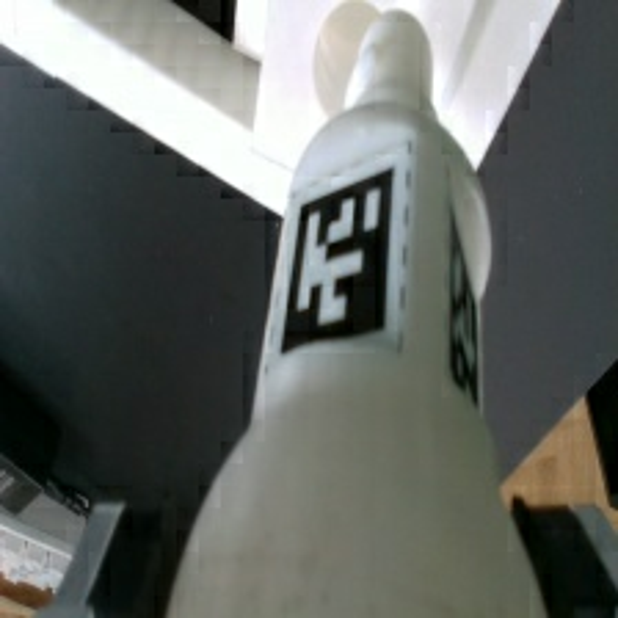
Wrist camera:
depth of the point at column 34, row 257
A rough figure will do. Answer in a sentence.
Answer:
Its depth is about 28 cm.
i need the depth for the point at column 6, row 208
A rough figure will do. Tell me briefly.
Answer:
About 26 cm.
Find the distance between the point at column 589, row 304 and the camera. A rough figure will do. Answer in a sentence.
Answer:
It's about 26 cm away.
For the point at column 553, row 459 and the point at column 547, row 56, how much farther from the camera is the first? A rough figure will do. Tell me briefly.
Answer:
Just about 152 cm.
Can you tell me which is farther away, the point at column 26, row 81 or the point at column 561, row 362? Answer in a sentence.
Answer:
It would be the point at column 561, row 362.
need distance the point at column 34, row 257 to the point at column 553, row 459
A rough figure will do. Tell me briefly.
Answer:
Around 185 cm.
